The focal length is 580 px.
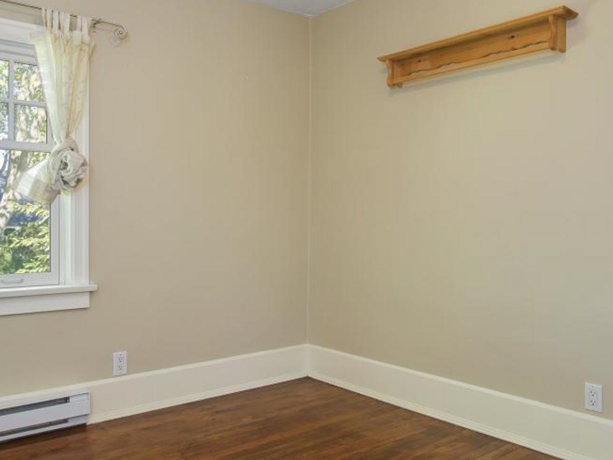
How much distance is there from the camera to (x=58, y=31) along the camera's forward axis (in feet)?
10.1

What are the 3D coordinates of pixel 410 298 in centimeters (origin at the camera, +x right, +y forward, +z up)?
(64, 376, -43)

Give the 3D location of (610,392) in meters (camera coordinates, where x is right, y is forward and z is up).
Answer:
(1.42, 2.91, -0.76)

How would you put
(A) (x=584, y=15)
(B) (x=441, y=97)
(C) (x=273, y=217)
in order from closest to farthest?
(A) (x=584, y=15) < (B) (x=441, y=97) < (C) (x=273, y=217)

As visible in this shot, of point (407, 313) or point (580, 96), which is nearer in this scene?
point (580, 96)

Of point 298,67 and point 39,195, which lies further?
point 298,67

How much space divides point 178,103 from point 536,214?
221 cm

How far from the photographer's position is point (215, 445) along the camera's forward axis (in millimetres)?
3046

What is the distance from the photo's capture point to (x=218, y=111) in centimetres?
389

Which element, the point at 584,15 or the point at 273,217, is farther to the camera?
the point at 273,217

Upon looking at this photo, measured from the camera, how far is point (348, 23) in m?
4.14

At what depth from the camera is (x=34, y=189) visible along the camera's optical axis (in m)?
3.06

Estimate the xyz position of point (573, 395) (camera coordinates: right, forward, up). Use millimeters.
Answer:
(1303, 3034, -812)

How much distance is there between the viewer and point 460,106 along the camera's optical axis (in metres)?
3.48

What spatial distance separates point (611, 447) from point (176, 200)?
8.78ft

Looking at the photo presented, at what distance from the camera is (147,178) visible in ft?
11.6

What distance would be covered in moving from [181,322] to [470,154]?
6.74 feet

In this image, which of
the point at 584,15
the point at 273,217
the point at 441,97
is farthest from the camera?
the point at 273,217

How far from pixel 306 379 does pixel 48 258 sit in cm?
206

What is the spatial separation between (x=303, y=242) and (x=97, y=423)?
6.37ft

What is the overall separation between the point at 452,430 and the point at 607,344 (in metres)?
0.95

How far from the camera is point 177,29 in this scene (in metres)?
3.66

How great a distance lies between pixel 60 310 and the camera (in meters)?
3.19
